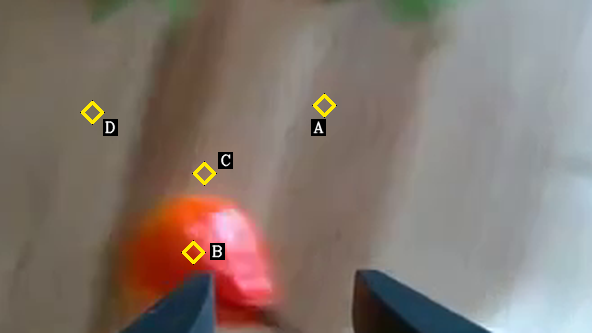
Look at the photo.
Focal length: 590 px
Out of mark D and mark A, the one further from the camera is mark A.
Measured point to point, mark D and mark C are 3 cm apart.
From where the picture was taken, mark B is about 12 cm away.
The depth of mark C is 14 cm.
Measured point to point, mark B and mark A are 6 cm apart.
